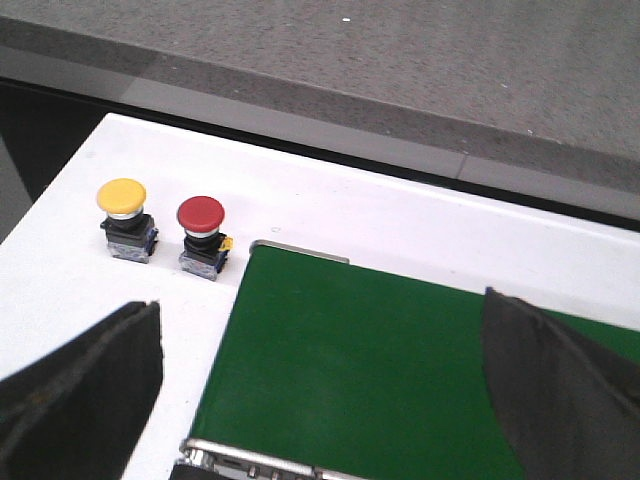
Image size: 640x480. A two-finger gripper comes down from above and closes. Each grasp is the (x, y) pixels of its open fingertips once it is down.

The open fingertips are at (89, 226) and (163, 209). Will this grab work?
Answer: Yes

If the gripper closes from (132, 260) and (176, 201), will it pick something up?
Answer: No

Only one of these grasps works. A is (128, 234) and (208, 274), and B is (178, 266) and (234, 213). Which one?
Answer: B

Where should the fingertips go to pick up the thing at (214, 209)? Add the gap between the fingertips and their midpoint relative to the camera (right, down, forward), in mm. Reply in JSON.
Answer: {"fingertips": [[166, 240], [238, 233]], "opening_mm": 60, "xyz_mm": [-101, 16, 421]}

